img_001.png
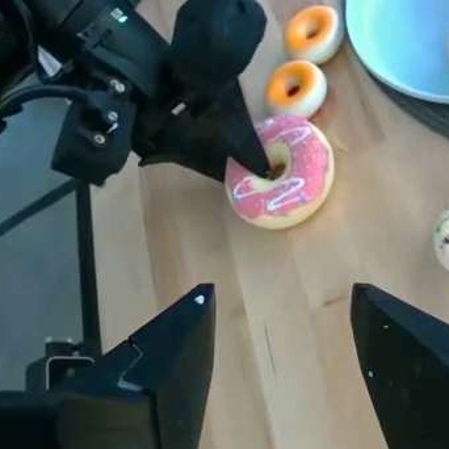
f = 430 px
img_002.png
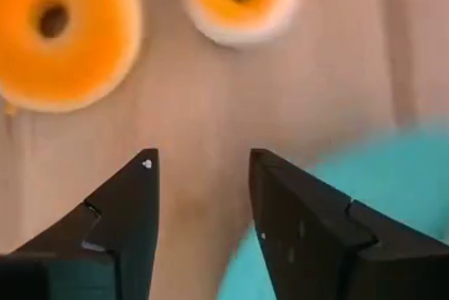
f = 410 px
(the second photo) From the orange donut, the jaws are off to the right as seen in the photo.
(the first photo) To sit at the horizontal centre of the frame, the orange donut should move left.
